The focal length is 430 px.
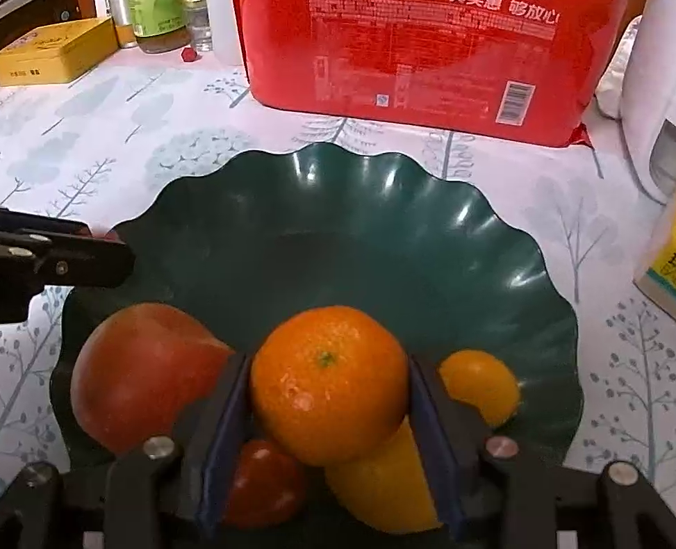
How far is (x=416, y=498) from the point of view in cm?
11.7

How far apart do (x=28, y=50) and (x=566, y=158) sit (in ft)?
1.987

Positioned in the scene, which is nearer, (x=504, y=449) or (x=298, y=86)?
(x=504, y=449)

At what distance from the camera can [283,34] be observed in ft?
0.853

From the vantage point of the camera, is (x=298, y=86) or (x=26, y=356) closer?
(x=26, y=356)

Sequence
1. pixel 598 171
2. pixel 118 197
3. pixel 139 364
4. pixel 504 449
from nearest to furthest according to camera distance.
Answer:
pixel 504 449 < pixel 139 364 < pixel 118 197 < pixel 598 171

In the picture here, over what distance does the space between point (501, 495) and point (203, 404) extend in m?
0.068

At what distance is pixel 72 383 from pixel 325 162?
7.17 inches

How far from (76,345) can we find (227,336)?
7.3 cm

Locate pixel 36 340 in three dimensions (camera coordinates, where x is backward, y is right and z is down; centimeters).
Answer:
(-19.2, -16.8, 3.9)

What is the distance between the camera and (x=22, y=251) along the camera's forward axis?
3.59 inches

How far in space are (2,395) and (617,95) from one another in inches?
21.93

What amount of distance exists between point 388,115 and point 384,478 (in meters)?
0.265

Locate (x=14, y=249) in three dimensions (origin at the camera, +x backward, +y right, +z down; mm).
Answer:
(-90, -87, -6)

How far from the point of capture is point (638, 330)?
201 mm

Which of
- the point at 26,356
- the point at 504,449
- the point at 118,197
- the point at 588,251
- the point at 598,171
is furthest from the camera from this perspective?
the point at 598,171

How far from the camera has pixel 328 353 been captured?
0.104 meters

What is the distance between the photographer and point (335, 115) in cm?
31.9

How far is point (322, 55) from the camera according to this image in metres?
0.271

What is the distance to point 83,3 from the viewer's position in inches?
20.00

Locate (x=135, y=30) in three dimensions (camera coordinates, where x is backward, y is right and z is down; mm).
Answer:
(-397, -238, -285)

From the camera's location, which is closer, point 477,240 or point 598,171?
point 477,240

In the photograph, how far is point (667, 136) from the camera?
0.755 feet
